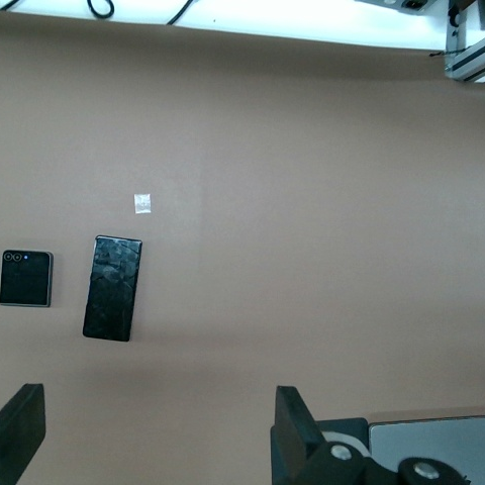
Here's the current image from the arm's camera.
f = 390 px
[request] How far apart are the fingertips and the long thin black phone near (116, 255)? Roughly is fine. Write numbers in words.
[reply] forty-five centimetres
